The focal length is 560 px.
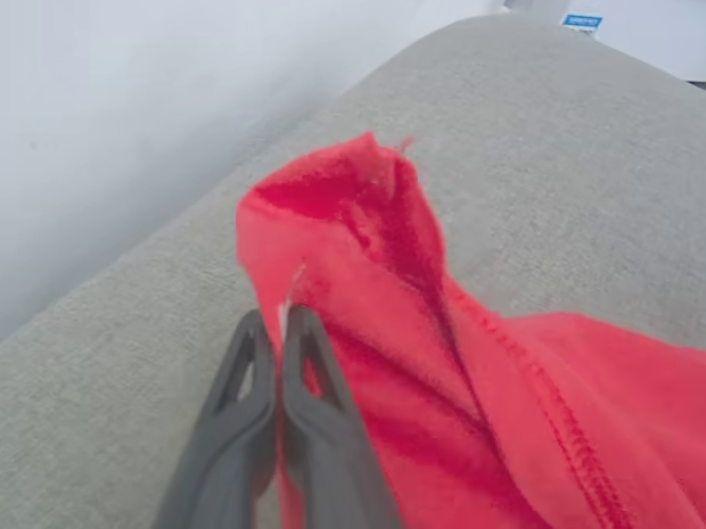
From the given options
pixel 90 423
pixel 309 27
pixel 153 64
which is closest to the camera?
pixel 90 423

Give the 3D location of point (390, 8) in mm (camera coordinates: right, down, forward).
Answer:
(35, -252, 561)

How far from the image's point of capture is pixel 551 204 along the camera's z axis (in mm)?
333

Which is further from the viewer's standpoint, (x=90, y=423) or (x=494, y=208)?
(x=494, y=208)

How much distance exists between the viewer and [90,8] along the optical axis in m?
0.31

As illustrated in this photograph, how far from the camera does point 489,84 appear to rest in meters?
0.42

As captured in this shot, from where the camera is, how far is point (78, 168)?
362 mm

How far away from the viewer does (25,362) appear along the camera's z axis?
0.715 ft

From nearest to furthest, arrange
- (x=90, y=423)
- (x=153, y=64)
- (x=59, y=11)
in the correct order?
(x=90, y=423), (x=59, y=11), (x=153, y=64)

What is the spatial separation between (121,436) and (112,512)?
0.092ft

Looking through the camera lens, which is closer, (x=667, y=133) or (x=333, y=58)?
(x=667, y=133)

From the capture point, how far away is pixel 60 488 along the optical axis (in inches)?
7.21

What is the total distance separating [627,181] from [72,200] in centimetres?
36.6

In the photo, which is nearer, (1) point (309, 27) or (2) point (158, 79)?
(2) point (158, 79)

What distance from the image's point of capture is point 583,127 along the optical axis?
1.300 feet

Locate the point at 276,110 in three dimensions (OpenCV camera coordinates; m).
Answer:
(-0.071, -0.140, 0.510)

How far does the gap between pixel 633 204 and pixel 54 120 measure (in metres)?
0.35

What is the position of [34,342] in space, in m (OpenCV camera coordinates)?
(-0.135, 0.033, 0.225)

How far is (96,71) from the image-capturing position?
1.091ft

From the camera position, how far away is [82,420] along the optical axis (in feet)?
0.66

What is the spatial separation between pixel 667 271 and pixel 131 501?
287 millimetres

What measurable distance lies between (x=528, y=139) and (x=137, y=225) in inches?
11.91

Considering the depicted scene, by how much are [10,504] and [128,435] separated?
1.74 inches
